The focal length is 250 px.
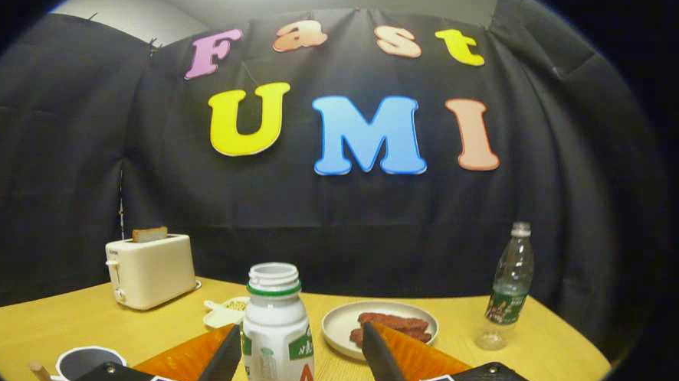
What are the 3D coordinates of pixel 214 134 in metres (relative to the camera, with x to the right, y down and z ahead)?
(-0.443, -0.253, 0.819)

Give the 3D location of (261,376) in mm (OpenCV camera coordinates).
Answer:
(-50, 146, 121)

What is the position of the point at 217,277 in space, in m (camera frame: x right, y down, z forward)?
(-0.430, 0.345, 0.762)

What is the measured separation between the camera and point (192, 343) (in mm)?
88

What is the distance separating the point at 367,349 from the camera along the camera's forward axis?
0.118 metres

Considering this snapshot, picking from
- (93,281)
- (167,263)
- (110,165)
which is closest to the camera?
(167,263)

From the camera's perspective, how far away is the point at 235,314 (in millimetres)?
367

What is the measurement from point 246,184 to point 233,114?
1.029 feet

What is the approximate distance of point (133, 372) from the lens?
0.044 metres

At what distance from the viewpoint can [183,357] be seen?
7.3 cm

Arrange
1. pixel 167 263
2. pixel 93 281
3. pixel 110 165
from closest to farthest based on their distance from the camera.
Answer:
pixel 167 263, pixel 93 281, pixel 110 165

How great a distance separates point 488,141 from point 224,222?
3.131 ft

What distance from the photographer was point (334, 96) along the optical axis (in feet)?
2.593

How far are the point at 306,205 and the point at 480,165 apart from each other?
583mm

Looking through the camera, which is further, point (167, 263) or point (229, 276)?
point (229, 276)

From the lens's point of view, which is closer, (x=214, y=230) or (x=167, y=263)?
(x=167, y=263)

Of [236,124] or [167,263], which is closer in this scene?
[167,263]

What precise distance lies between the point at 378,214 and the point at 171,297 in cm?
61.7

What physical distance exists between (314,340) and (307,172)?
554 mm

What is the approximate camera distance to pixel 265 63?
32.83 inches

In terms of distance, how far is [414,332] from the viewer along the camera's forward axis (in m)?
0.329

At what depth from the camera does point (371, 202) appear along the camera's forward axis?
742 millimetres

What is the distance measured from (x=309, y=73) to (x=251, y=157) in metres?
0.406
